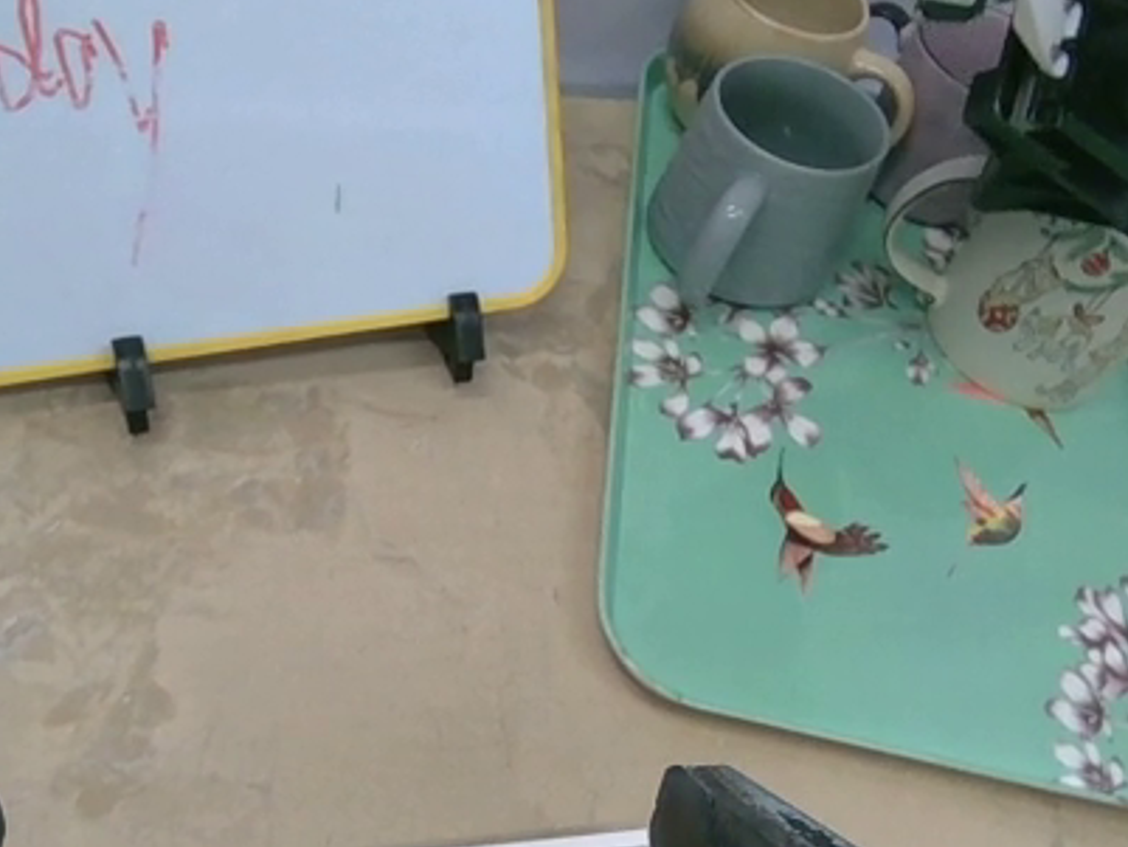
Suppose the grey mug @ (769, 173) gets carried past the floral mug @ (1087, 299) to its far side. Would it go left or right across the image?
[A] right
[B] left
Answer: A
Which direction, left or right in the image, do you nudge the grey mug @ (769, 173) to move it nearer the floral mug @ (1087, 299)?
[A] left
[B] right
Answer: B
